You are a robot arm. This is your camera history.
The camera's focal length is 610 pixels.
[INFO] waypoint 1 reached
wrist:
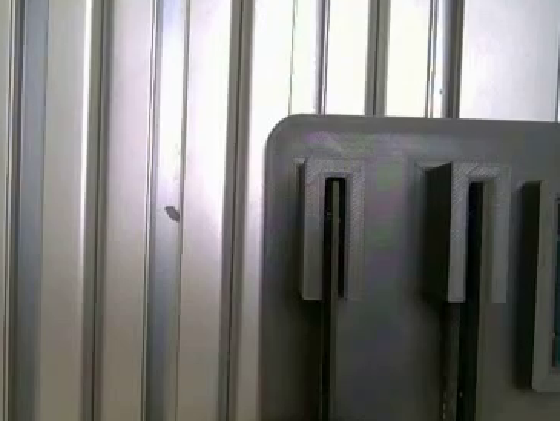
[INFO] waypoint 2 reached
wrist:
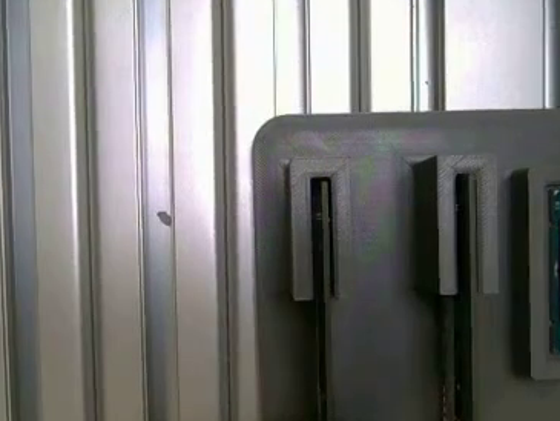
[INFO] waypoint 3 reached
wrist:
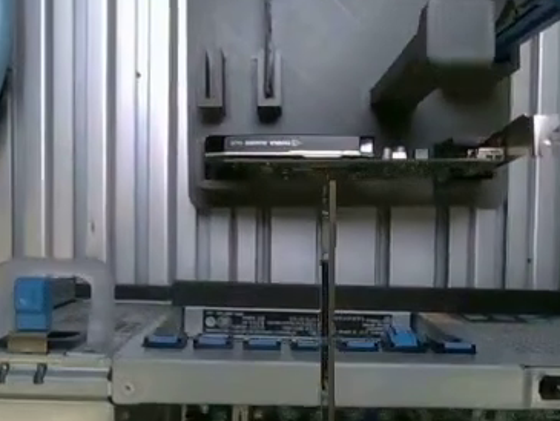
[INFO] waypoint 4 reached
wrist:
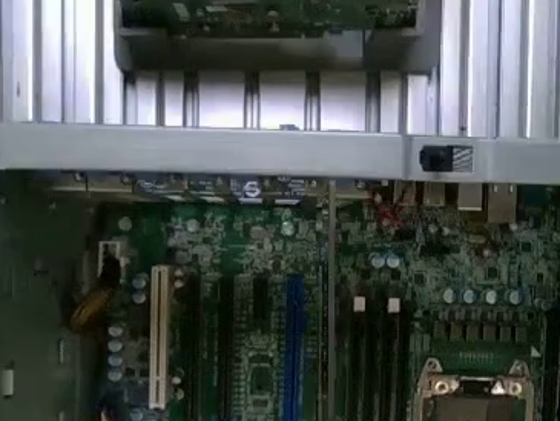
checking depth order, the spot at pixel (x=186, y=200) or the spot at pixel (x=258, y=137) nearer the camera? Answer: The spot at pixel (x=258, y=137)
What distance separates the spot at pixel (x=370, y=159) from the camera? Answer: 22.4 centimetres
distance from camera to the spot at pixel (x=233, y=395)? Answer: 36.7 centimetres
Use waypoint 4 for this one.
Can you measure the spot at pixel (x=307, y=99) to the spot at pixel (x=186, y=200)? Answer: 10.5 centimetres
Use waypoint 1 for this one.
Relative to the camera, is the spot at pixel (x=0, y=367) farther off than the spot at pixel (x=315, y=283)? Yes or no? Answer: Yes
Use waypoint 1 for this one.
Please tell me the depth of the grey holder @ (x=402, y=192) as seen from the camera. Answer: 17.2 centimetres
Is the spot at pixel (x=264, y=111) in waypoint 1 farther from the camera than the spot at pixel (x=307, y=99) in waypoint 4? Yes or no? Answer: No
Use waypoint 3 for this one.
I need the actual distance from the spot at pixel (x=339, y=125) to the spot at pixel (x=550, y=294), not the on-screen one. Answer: 17.2 centimetres
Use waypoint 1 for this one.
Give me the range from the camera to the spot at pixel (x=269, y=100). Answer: 17.9 centimetres
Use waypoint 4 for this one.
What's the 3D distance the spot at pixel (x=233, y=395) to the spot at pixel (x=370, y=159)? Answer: 20.5 centimetres
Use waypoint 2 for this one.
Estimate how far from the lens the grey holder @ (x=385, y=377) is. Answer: 16.9 centimetres
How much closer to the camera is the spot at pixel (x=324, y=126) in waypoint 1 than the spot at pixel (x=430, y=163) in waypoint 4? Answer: 5.2 centimetres
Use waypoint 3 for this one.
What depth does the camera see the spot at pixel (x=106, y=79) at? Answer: 39.7 centimetres
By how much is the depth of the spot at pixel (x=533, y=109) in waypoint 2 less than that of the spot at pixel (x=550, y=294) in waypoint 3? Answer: 20.5 centimetres
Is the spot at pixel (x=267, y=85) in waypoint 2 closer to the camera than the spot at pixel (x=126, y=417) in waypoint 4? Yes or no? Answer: Yes
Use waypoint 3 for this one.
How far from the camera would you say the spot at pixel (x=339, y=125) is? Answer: 39.2 centimetres
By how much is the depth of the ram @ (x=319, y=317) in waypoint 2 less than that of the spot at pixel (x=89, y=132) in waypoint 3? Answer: 23.0 centimetres
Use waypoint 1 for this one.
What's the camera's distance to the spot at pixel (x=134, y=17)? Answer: 17.9 centimetres
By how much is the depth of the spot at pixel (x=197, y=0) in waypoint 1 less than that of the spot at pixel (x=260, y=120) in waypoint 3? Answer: 21.0 centimetres
